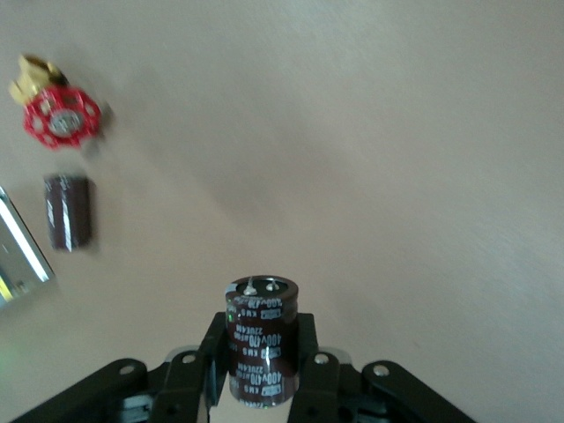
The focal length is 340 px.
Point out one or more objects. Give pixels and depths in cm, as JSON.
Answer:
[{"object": "red handwheel", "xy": [62, 117], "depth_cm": 24.6}, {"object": "dark brown capacitor", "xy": [262, 353], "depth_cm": 13.1}]

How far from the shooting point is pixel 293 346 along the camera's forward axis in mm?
138

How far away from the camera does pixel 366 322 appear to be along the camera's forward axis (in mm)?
254

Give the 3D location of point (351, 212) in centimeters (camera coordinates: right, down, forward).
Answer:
(4.6, -0.2, 23.9)

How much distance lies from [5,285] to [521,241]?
1.338ft

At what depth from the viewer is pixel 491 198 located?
212 millimetres

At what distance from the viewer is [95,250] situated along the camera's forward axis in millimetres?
312

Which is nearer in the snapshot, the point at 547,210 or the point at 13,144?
the point at 547,210

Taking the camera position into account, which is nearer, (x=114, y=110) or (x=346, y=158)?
(x=346, y=158)

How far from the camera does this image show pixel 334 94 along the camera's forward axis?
0.734 feet

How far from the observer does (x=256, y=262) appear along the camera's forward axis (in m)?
0.268

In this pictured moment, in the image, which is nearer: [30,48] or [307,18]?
[307,18]

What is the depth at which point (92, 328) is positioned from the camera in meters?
0.336

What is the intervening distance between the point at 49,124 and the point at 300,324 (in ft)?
0.757

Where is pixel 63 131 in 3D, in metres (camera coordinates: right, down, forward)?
(-0.167, -0.063, 0.254)

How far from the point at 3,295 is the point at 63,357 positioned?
0.319 ft

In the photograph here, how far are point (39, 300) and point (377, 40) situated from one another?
1.287 feet

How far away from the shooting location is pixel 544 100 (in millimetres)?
193
